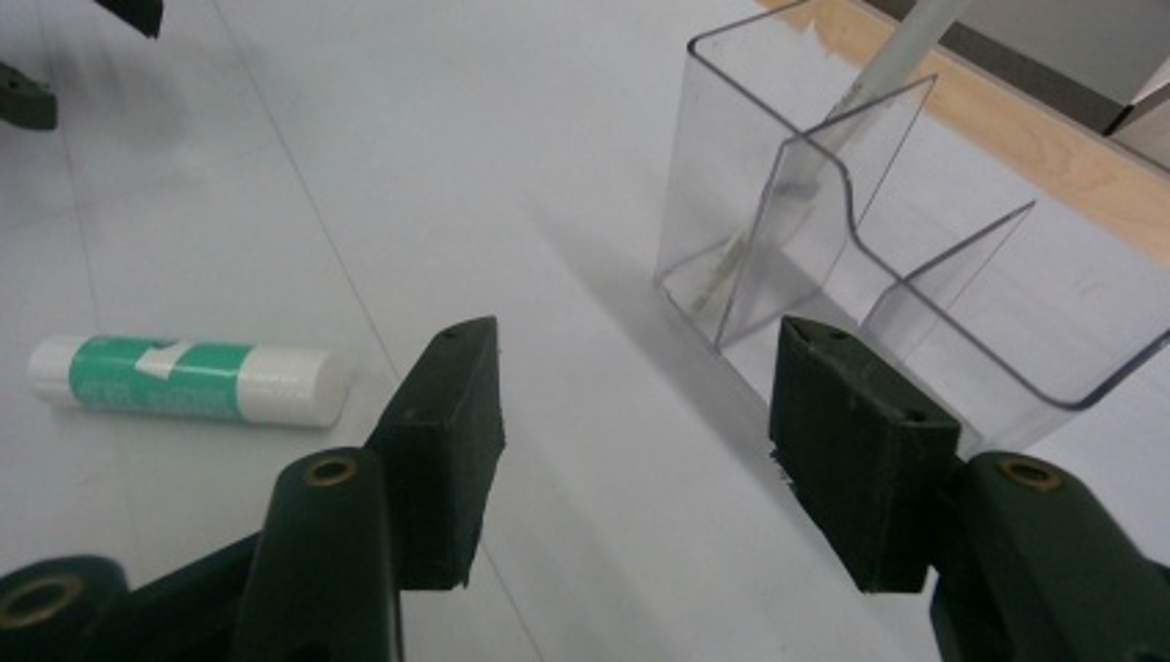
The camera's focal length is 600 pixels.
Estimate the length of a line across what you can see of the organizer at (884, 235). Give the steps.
Actual size ~ 12.2 cm
Opposite edges: (681, 102), (1067, 419)
Apparent size = sqrt((1067 - 681)**2 + (419 - 102)**2) = 499 px
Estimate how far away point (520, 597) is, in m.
0.177
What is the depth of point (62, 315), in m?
0.235
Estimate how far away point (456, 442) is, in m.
0.074
